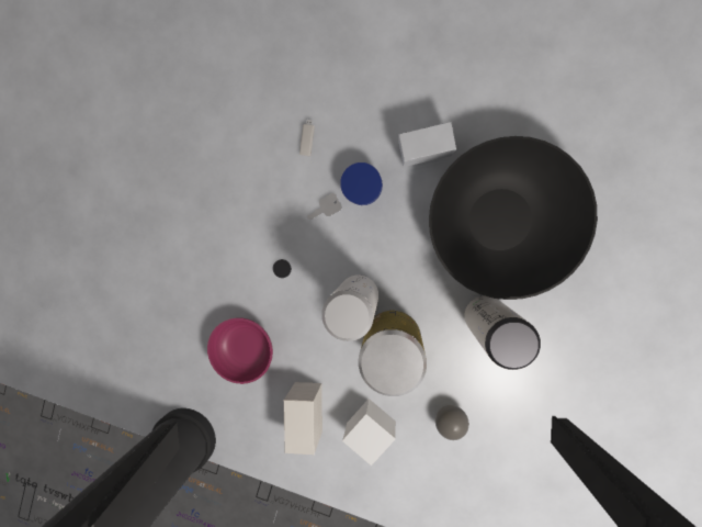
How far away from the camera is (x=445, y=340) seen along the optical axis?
54.1 centimetres

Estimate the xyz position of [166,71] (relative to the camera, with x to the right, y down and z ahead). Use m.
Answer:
(-0.247, -0.255, 0.549)

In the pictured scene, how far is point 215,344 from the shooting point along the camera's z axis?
0.560 metres

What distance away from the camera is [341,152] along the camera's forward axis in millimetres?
533

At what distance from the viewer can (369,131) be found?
0.527 meters

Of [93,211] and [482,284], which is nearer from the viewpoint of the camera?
[482,284]

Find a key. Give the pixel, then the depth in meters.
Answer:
(327, 206), 0.539 meters

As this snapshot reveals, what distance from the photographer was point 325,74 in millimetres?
526

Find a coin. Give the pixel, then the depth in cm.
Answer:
(282, 268), 55.4 cm

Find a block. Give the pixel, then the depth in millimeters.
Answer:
(427, 144), 473 millimeters

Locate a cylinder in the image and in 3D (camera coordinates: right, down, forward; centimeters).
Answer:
[361,183], at (1.3, -9.8, 50.5)

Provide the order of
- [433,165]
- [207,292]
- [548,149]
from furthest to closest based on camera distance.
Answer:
1. [207,292]
2. [433,165]
3. [548,149]

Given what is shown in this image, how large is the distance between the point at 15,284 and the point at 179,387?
0.937 ft

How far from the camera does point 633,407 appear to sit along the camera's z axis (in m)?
0.523

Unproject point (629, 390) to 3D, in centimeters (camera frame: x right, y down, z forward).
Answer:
(35.3, 16.1, 52.2)

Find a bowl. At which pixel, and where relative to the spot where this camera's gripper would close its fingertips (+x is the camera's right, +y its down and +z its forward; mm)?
(512, 217), offset (199, -105, 395)

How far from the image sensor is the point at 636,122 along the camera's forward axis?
1.613ft

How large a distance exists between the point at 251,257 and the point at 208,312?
0.328 feet

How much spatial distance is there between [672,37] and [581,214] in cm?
23.4

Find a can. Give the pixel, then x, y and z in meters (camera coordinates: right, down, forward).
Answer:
(351, 309), at (0.001, 0.046, 0.414)

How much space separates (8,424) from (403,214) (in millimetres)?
1545

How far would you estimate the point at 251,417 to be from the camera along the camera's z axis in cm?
58.2

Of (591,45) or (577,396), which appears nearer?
(591,45)
